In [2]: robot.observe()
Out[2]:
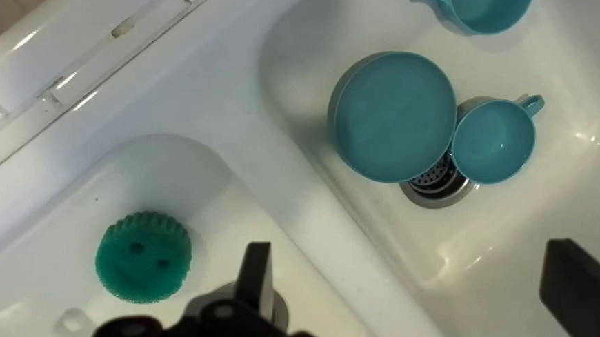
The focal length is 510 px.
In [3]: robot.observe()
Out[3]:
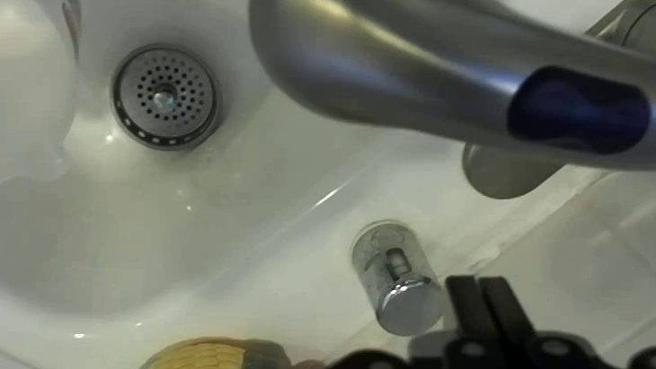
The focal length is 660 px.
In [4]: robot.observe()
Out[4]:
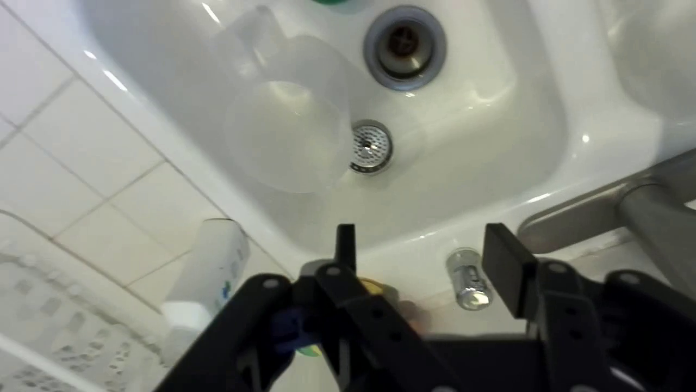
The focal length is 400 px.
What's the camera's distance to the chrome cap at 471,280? about 457mm
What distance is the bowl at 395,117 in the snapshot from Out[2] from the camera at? about 575mm
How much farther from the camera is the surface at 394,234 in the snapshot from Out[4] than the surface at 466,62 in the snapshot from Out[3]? 369mm
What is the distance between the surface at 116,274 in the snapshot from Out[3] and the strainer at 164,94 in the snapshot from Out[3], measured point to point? about 156mm
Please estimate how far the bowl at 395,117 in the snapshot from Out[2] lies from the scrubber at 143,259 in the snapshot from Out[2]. about 320mm
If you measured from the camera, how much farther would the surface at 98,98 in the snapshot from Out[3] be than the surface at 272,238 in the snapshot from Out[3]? about 130mm
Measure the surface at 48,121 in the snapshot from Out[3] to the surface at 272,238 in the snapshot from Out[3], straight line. about 140mm
